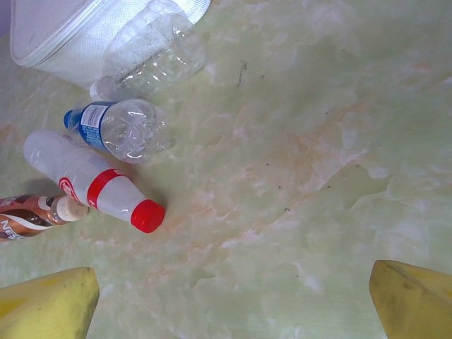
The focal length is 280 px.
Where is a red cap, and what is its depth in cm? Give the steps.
Location: (148, 215)
Edges: (139, 229), (156, 203)
Size in the image = √((156 − 139)² + (229 − 203)²) = 31 px
Physical size ≈ 2.8 cm
Depth = focal length × physical size / size in the image = 280 × 2.8 / 31 = 25.3 cm
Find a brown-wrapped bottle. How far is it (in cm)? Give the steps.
Location: (27, 215)
Edges: (39, 196), (45, 230)
Size in the image = √((45 − 39)² + (230 − 196)²) = 35 px
Physical size ≈ 4.3 cm
Depth = focal length × physical size / size in the image = 280 × 4.3 / 35 = 34.4 cm
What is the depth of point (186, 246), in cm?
26.5
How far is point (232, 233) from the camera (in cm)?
24.3
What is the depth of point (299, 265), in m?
0.211
